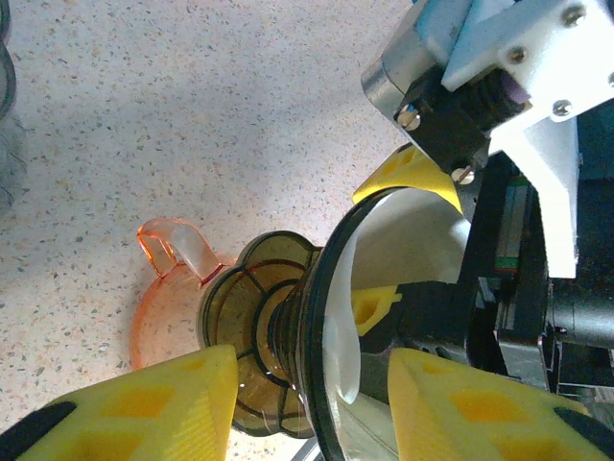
**If the image were mirrored left-to-right, which side would the smoky-brown dripper located at (254, 316) be on relative to the white coffee filter located at (408, 240), right or left?**
right

**In a mirrored copy of the camera image, which side of the smoky-brown dripper located at (254, 316) would the white coffee filter located at (408, 240) appear on: right or left?**
left

